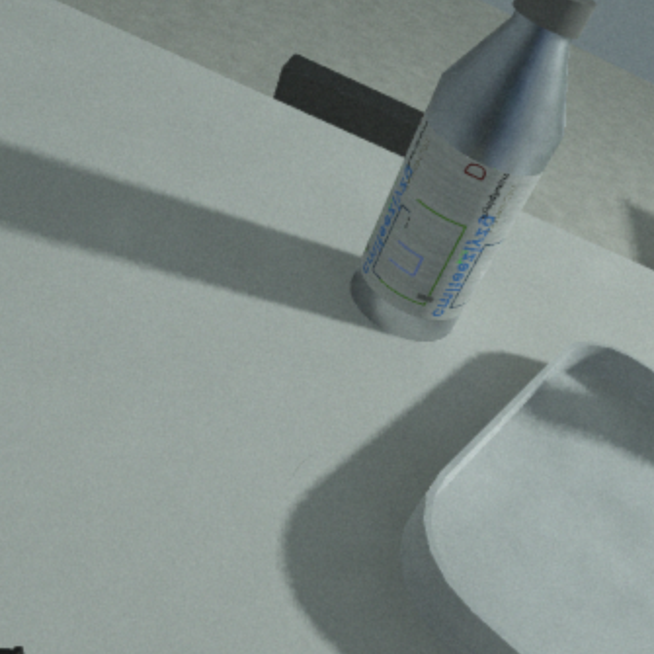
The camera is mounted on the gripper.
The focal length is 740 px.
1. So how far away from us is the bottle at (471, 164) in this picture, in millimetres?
300
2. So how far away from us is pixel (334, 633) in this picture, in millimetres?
236
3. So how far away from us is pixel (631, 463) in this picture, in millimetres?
340
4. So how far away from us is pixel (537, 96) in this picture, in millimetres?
286
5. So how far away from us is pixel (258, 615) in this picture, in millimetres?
233
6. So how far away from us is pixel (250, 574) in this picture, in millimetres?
242
